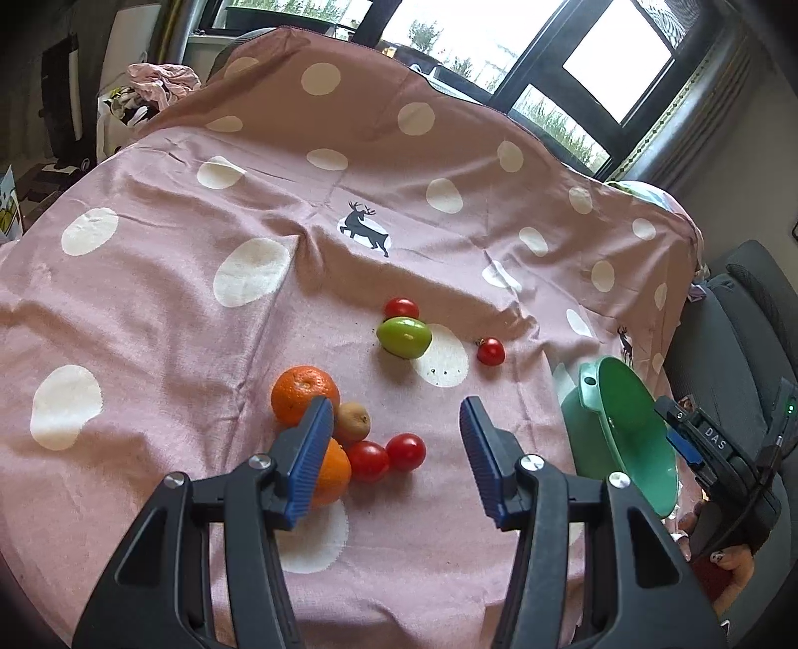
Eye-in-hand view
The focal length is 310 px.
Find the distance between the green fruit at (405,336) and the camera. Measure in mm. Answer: 249 millimeters
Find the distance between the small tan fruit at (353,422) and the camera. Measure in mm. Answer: 185 millimeters
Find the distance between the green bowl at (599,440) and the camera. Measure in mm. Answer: 208 millimeters
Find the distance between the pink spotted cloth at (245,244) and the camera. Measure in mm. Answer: 229 millimeters
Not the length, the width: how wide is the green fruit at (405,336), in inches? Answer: 1.7 inches
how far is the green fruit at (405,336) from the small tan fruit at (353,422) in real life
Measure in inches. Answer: 3.5 inches
